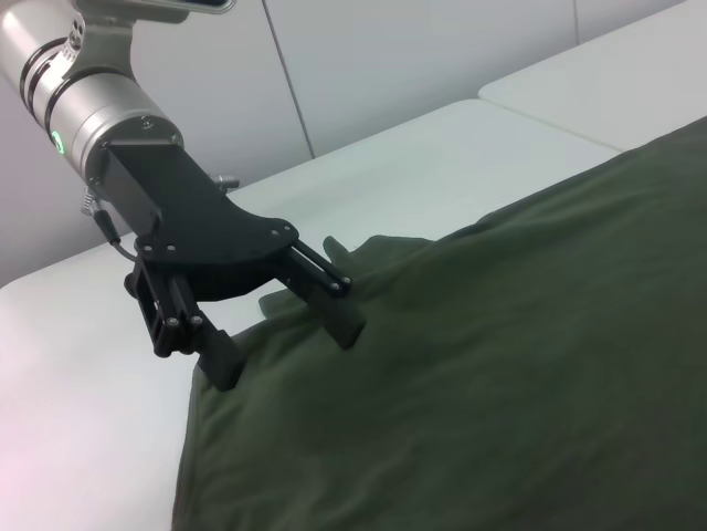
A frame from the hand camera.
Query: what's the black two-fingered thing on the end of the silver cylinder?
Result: It's a robot gripper mounted on the end of an arm.
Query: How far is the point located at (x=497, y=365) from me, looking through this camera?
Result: 412 mm
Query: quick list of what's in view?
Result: robot arm with gripper, green fabric, white tables, pale wall panels
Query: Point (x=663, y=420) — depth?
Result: 348 mm
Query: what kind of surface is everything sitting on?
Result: smooth white tabletop
